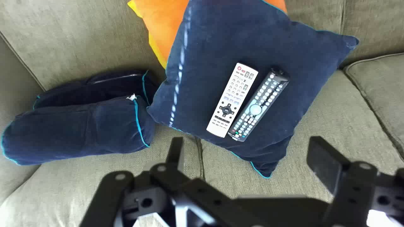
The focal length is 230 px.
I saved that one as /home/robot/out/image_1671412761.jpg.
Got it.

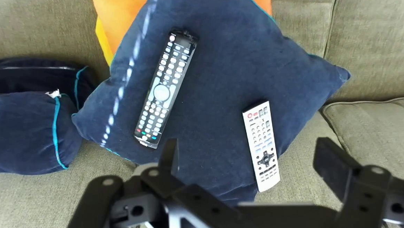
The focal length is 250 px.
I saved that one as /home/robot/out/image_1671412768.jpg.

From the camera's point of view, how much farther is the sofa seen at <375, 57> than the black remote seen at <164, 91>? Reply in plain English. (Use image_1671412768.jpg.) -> Just about 422 mm.
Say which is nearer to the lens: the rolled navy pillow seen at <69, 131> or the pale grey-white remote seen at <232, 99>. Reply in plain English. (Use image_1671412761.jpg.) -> Going with the pale grey-white remote.
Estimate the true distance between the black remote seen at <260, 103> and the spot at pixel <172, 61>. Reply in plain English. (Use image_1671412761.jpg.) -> Just about 240 mm.
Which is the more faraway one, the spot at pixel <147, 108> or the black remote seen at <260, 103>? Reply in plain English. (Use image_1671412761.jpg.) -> The spot at pixel <147, 108>.
